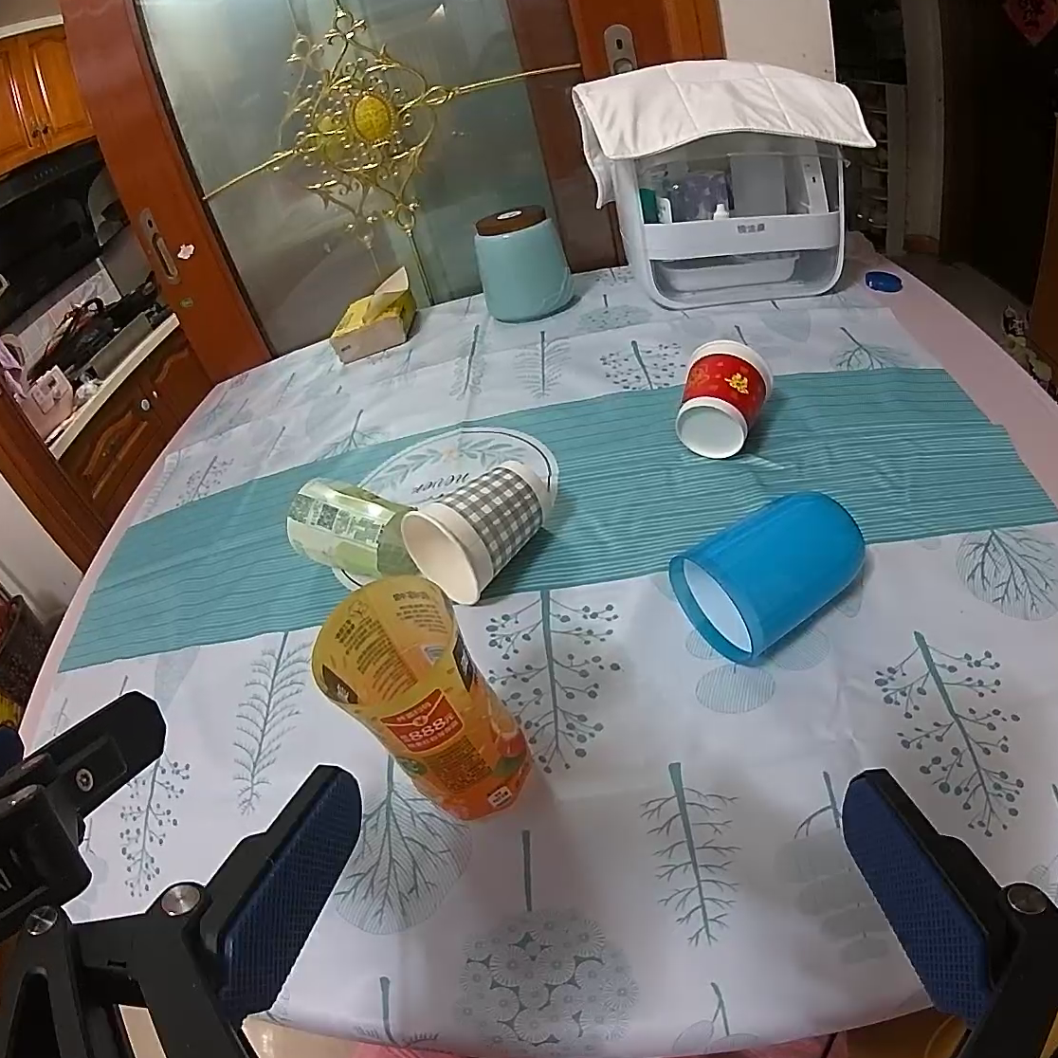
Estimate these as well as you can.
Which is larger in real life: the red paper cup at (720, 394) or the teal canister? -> the teal canister
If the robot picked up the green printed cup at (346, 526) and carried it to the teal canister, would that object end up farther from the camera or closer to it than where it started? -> farther
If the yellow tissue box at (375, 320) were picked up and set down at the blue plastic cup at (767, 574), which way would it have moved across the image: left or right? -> right
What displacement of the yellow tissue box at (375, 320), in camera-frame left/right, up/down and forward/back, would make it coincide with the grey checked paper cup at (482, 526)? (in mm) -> 229 millimeters to the right, 339 millimeters down, 311 millimeters back
